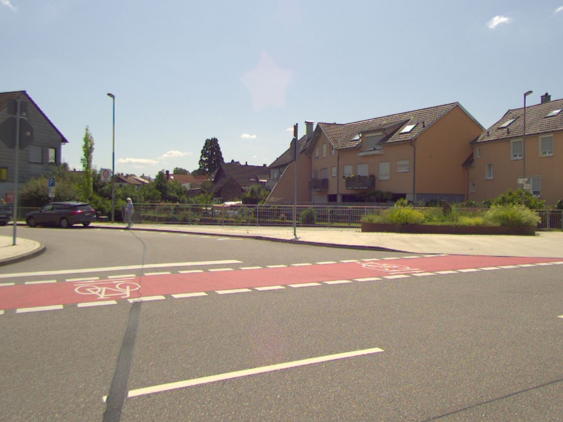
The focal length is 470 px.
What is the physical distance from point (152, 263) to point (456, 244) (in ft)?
30.4

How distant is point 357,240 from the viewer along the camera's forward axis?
48.4 feet

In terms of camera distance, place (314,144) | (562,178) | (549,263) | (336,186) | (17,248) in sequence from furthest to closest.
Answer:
1. (314,144)
2. (336,186)
3. (562,178)
4. (17,248)
5. (549,263)

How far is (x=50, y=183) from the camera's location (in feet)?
107

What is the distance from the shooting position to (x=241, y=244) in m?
14.4

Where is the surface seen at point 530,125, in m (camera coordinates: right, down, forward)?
(18.85, -6.22, 35.04)

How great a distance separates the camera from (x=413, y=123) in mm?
40998

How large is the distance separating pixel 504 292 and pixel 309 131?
55.9 m

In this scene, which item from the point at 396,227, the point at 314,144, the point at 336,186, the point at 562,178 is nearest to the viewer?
the point at 396,227

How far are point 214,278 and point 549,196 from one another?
32255mm

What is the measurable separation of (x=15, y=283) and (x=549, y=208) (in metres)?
29.8

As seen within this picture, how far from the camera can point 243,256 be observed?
11.6 meters

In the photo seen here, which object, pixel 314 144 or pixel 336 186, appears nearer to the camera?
pixel 336 186

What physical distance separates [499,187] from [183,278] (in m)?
35.0

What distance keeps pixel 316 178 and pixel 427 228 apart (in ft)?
108

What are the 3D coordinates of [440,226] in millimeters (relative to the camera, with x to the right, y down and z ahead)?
(6337, 581, 18563)

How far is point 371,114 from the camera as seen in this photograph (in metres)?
48.9

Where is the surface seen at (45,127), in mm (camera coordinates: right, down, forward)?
(-19923, -6820, 39570)

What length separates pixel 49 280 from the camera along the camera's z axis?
816cm

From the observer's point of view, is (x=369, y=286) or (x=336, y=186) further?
(x=336, y=186)

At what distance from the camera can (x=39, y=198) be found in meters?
34.4

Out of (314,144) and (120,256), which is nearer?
(120,256)

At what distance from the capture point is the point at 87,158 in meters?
34.5
